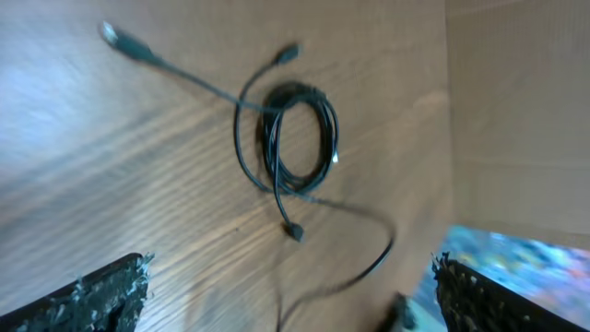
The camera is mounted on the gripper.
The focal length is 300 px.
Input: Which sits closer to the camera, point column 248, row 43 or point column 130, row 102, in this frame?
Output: Point column 130, row 102
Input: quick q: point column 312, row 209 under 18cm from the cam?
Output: No
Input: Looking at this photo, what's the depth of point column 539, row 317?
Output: 6.1cm
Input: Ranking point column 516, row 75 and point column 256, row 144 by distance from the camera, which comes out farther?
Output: Point column 516, row 75
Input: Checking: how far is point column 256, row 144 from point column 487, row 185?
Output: 77.0cm
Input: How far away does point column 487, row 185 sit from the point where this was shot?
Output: 82.6cm
